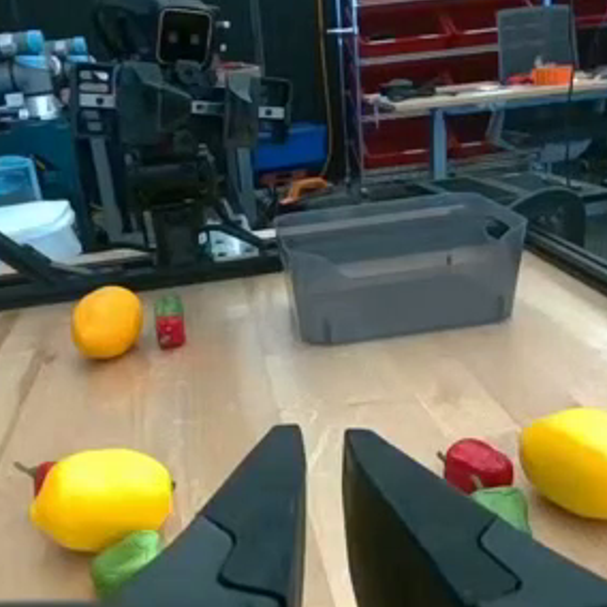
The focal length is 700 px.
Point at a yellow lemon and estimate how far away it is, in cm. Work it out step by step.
Pixel: (588, 458)
Endpoints: (592, 409), (592, 518)
Apparent span = 518 - 409 = 109 px
Actual span ≈ 5.3 cm
Depth = focal length · actual span / apparent span = 700 · 5.3 / 109 = 34.0 cm
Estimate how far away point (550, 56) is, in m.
3.223
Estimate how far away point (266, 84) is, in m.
0.592
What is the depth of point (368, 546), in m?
0.088
